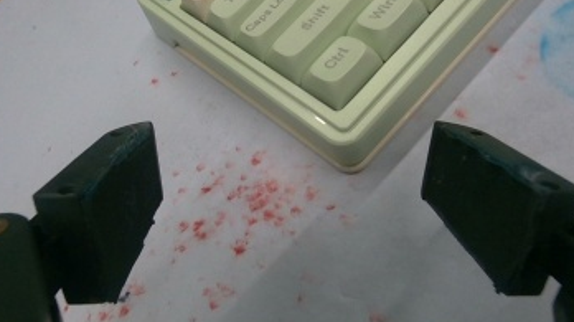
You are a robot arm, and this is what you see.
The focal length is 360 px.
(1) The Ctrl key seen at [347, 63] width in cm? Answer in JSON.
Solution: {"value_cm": 2.2}
